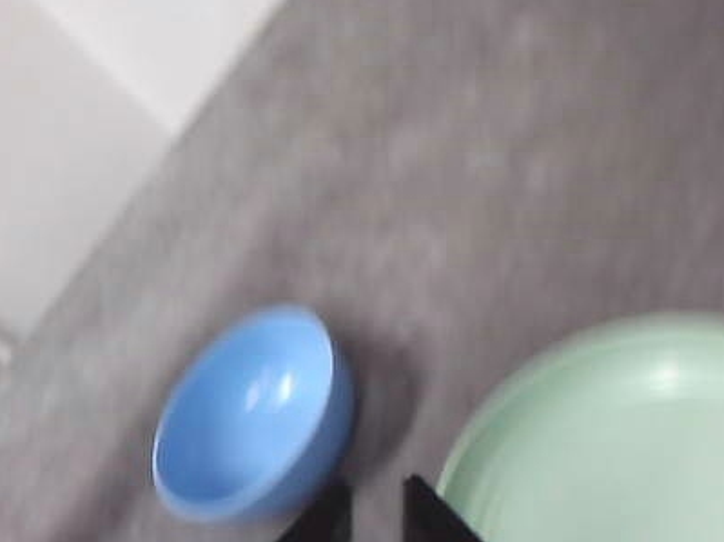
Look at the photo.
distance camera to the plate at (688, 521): 34 cm
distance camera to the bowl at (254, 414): 54 cm
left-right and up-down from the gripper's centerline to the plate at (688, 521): right by 13 cm, down by 14 cm
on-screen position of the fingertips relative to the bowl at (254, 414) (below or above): below
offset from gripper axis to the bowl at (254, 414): left by 8 cm, down by 19 cm
